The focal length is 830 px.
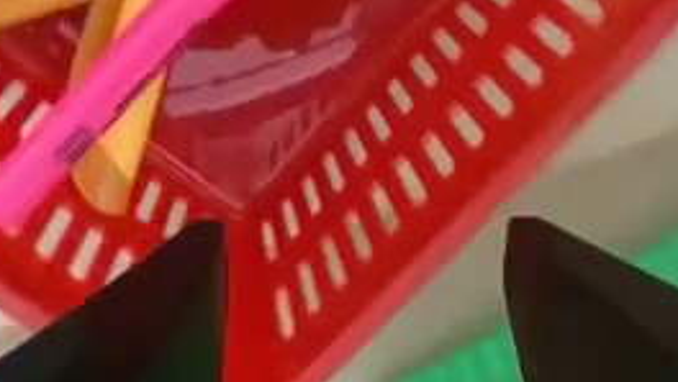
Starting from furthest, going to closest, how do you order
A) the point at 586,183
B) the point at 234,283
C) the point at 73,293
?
the point at 586,183 > the point at 234,283 > the point at 73,293

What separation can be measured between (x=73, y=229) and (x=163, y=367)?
8.5cm

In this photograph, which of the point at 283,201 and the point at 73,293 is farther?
the point at 283,201

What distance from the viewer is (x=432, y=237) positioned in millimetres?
137

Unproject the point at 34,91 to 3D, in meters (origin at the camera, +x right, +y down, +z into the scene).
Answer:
(-0.064, -0.021, 0.169)

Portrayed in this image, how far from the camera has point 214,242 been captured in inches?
3.84

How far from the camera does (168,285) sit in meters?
0.084

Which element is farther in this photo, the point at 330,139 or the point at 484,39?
the point at 330,139

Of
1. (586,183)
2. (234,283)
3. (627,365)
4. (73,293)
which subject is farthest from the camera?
(586,183)

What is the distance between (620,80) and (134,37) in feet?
0.256

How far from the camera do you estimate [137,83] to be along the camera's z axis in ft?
0.453

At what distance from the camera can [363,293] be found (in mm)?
145

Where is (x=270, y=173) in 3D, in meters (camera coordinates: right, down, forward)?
(-0.016, -0.004, 0.190)

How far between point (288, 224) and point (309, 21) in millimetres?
43

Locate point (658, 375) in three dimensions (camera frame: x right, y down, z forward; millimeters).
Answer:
(27, 15, 73)

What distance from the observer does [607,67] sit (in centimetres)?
12.7

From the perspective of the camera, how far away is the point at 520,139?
134mm

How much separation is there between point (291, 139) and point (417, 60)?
34mm

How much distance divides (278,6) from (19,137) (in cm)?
5.9

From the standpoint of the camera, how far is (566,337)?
0.090 m

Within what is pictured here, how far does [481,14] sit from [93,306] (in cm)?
10.9

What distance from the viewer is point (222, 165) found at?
18.7cm

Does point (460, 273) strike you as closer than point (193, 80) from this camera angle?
No
